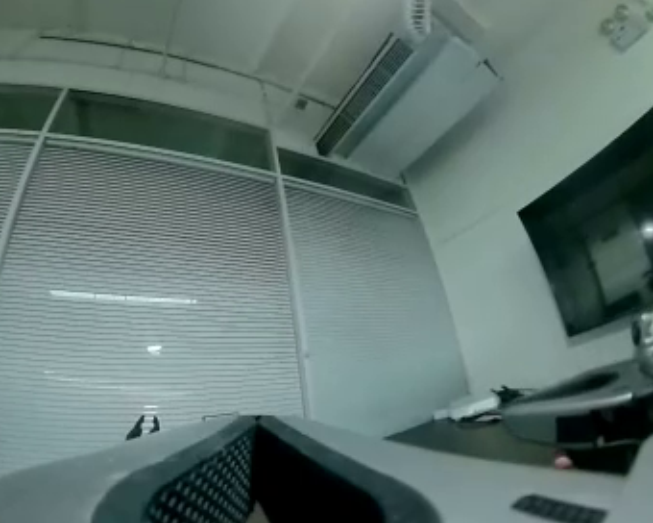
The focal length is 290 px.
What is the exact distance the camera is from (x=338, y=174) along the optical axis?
210.5 centimetres

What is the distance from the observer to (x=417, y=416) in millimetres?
1547

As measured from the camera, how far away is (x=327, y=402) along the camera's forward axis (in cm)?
126.5

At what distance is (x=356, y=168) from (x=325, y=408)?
171.6 cm

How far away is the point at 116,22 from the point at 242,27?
912 millimetres

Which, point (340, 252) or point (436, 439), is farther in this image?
point (340, 252)

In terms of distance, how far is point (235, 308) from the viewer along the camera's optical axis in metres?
1.19

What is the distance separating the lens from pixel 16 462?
0.46 metres

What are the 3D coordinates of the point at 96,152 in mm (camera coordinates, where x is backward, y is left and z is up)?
(-1070, 1074, 550)

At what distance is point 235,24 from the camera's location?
167.0 centimetres

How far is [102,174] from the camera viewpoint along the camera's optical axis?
3.450 feet

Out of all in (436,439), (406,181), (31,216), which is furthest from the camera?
(406,181)

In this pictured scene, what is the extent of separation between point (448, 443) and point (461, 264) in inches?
53.08

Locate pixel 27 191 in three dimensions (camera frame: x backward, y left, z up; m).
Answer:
(-0.805, 1.238, 0.323)

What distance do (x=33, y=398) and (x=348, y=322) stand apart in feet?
4.67

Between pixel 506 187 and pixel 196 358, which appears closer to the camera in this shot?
pixel 196 358

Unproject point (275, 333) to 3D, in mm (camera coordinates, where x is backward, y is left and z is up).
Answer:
(-1262, 220, -325)

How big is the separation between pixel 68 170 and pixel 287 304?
48.28 inches

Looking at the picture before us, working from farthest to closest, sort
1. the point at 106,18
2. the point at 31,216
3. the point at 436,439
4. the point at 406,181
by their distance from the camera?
1. the point at 406,181
2. the point at 106,18
3. the point at 436,439
4. the point at 31,216

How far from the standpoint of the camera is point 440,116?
1941 mm

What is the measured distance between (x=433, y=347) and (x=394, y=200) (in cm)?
115.9

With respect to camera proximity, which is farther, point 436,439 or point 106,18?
point 106,18

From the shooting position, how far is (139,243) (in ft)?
3.42
